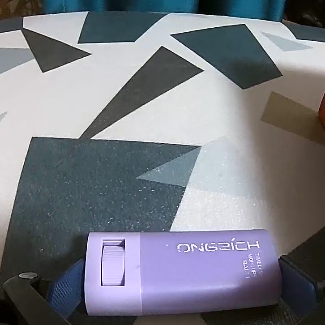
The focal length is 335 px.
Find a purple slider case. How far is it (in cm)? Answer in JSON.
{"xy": [181, 272], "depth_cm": 13.4}
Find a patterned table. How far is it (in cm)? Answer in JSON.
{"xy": [100, 101], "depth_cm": 25.8}
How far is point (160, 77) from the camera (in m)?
0.29
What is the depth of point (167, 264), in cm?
13.6
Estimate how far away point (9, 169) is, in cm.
20.3
